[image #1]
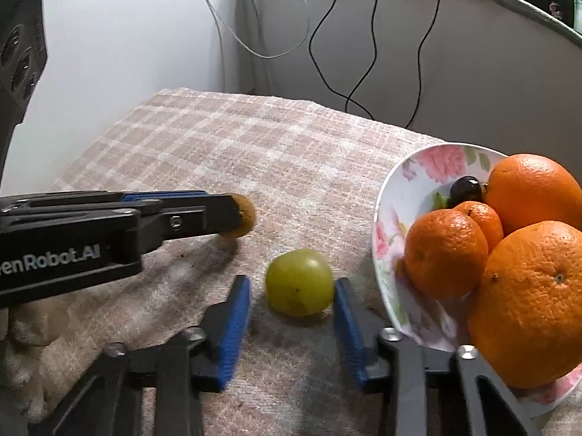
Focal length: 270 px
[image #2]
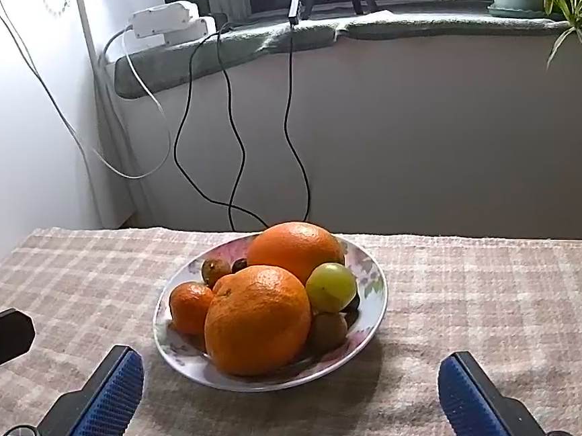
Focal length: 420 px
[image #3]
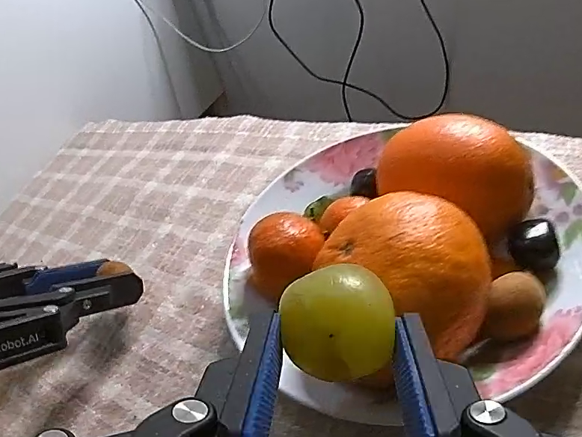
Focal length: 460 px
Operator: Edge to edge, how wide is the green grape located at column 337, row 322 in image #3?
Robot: approx. 2.9 cm
